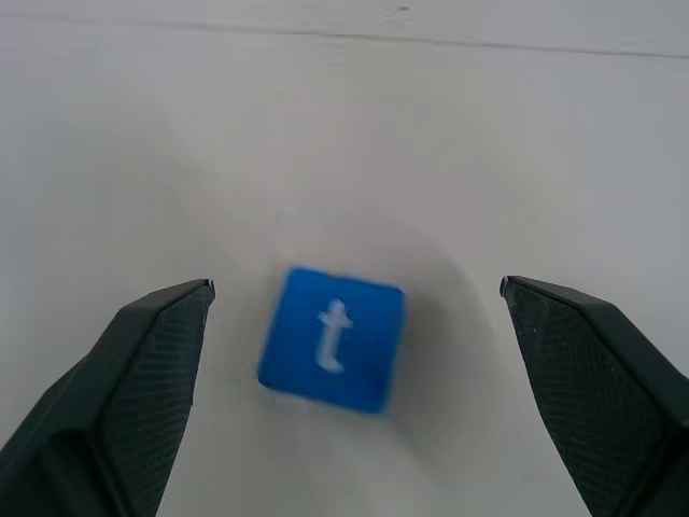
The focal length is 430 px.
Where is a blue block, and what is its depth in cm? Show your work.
Position in the image: (334, 338)
Endpoints: (271, 325), (394, 352)
Size in pixels = √((394 − 271)² + (352 − 325)²) = 126 px
Actual size ≈ 3.0 cm
Depth = focal length × actual size ÷ size in pixels = 430 × 3.0 ÷ 126 = 10.2 cm
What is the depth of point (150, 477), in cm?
6.7
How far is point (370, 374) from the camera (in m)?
0.10
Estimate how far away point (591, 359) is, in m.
0.07
